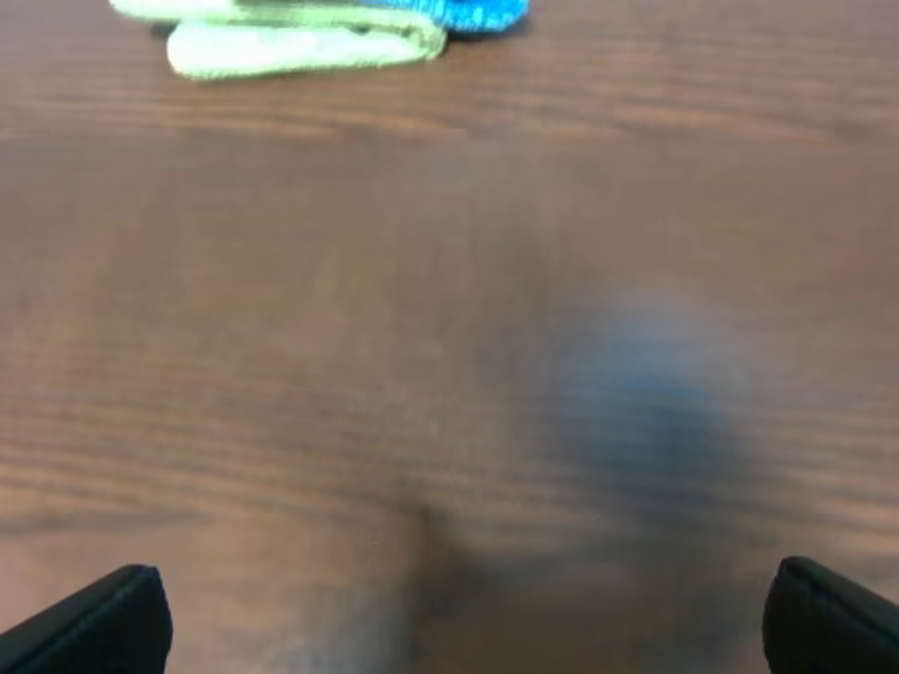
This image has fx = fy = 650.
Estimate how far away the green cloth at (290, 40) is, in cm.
31.0
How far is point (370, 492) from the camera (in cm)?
21.5
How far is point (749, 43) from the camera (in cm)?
31.6
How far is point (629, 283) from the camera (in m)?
0.25
